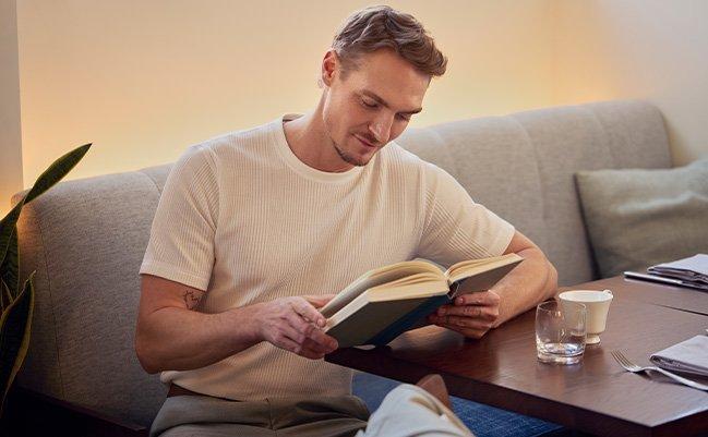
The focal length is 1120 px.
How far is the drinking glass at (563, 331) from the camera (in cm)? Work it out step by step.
Endpoints: (559, 298), (559, 364)
Real size ≈ 11.2 cm
Size in the image = 364 − 298 = 66 px
Depth = focal length × real size ÷ size in the image = 1120 × 11.2 ÷ 66 = 190.1 cm
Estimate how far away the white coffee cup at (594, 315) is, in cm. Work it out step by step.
Endpoints: (586, 289), (587, 344)
Real size ≈ 9.9 cm
Size in the image = √((587 − 586)² + (344 − 289)²) = 55 px
Depth = focal length × real size ÷ size in the image = 1120 × 9.9 ÷ 55 = 201.6 cm
